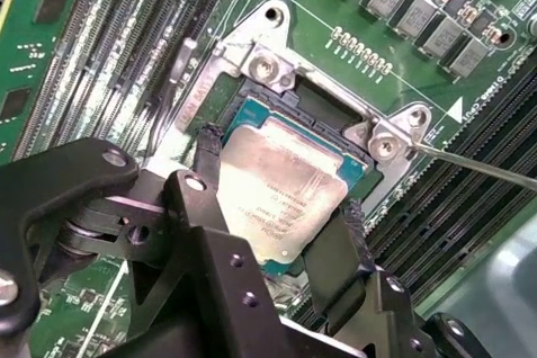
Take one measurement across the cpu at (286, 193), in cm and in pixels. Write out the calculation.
Actual size: about 4.3 cm
Edges: (222, 144), (325, 223)
Size in the image = sqrt((325 - 222)^2 + (223 - 144)^2) = 130 px
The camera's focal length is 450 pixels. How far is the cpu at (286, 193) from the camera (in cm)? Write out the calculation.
Depth = focal length * actual size / size in the image = 450 * 4.3 / 130 = 14.9 cm
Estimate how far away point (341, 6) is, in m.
0.126
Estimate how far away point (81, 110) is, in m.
0.139
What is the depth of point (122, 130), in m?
0.143
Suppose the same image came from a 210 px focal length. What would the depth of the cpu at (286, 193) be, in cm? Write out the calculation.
Depth = focal length * actual size / size in the image = 210 * 4.3 / 130 = 6.9 cm
